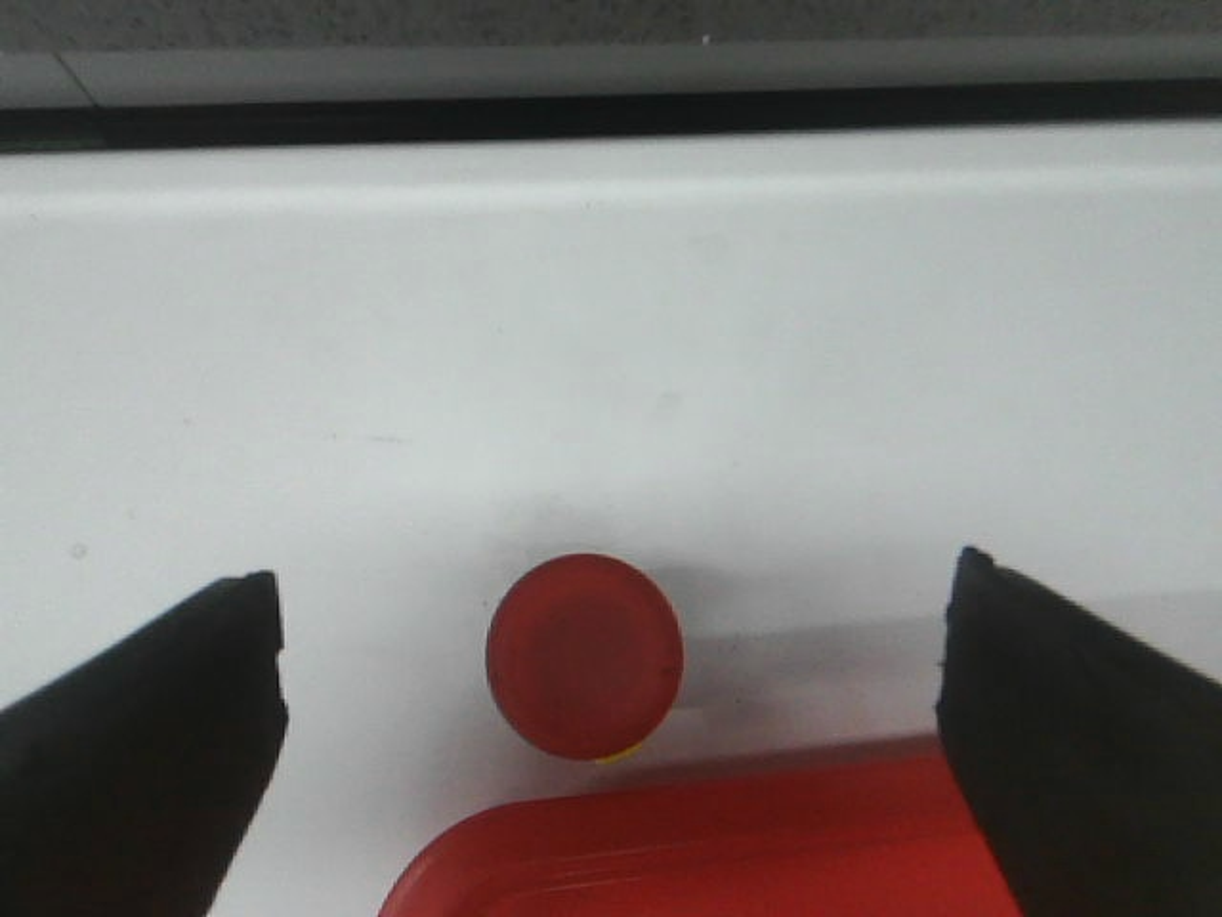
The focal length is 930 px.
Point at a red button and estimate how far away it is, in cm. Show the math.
Position in the image: (583, 639)
Edge pixels: (585, 554), (585, 759)
Size in pixels = 759 − 554 = 205 px
True size ≈ 3.8 cm
Distance from the camera = focal length × true size ÷ size in pixels = 930 × 3.8 ÷ 205 = 17.2 cm
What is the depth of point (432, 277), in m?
0.279
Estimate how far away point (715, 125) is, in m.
0.301
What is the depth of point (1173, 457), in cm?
28.5
